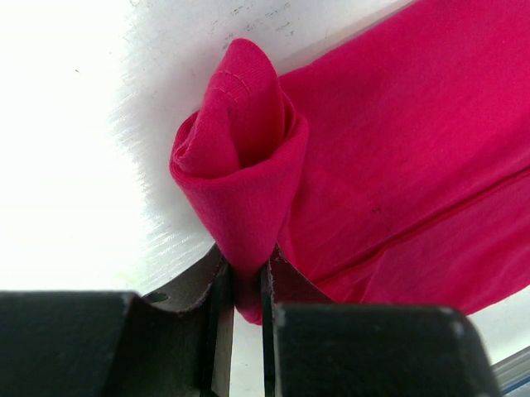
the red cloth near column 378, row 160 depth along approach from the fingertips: 29 mm
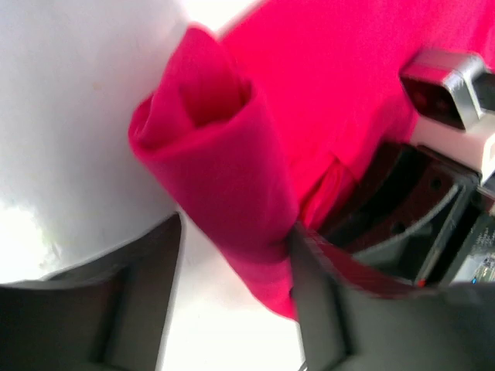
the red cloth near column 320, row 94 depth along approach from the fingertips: 64 mm
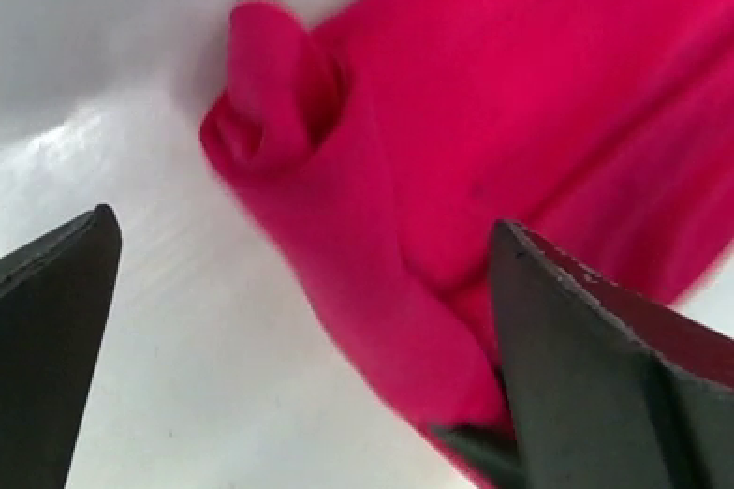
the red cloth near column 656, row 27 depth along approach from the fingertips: 109 mm
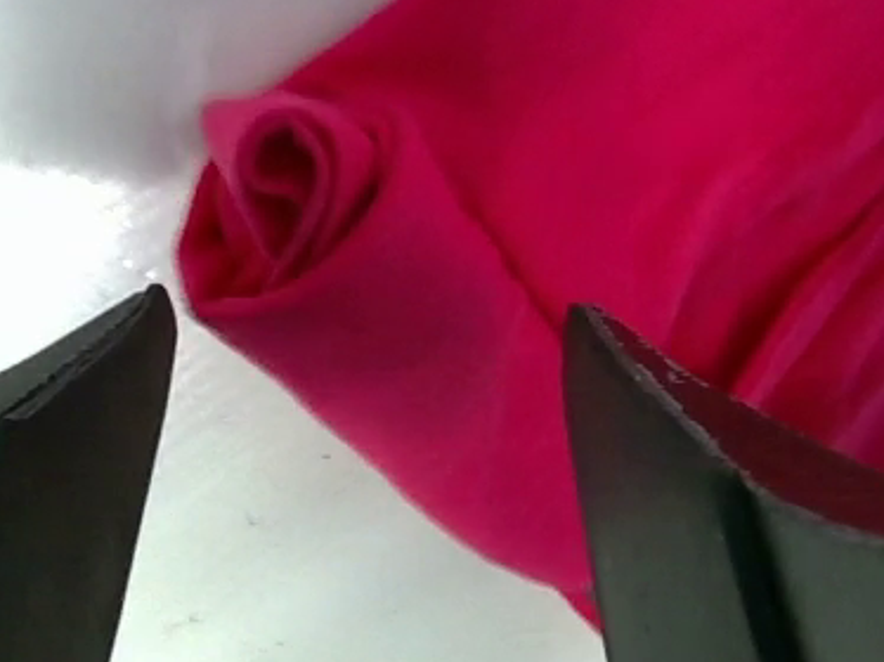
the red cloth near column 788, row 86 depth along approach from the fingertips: 58 mm
